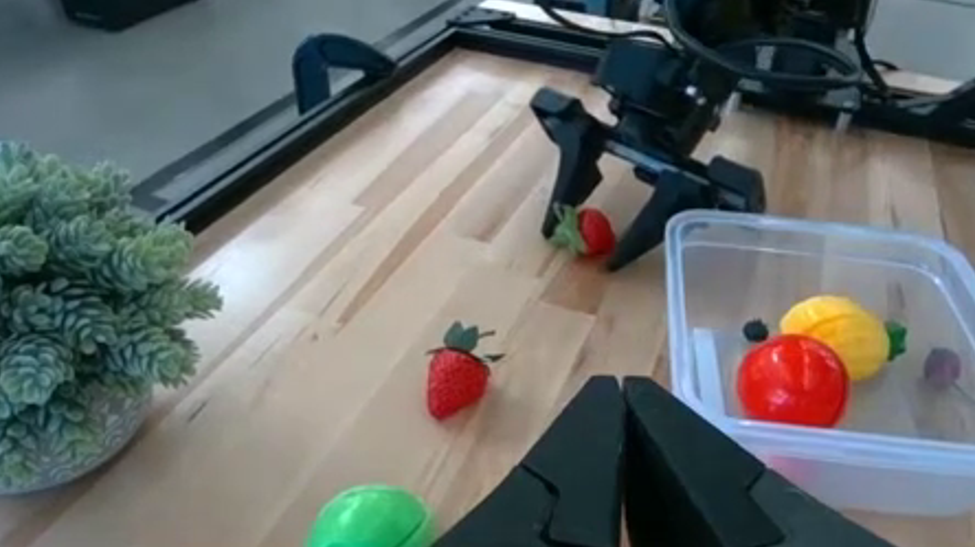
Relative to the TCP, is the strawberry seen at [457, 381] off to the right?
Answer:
no
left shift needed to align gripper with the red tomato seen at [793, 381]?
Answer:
no
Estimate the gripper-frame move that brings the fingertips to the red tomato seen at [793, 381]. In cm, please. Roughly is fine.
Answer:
right 10, down 10, forward 21
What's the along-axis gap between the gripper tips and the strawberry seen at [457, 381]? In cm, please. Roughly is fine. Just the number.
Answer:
23
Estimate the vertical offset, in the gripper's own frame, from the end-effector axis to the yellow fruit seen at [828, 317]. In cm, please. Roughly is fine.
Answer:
down 9
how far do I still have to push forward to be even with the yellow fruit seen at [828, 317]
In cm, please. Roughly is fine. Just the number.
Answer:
26
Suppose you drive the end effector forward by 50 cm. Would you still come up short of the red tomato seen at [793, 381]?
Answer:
no
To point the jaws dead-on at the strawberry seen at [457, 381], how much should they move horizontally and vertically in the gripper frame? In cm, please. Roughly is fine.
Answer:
left 7, down 11
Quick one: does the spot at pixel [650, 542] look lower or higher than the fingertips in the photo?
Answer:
lower
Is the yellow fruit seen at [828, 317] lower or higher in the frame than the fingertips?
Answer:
higher
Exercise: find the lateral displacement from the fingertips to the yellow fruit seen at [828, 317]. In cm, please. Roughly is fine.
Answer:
right 13
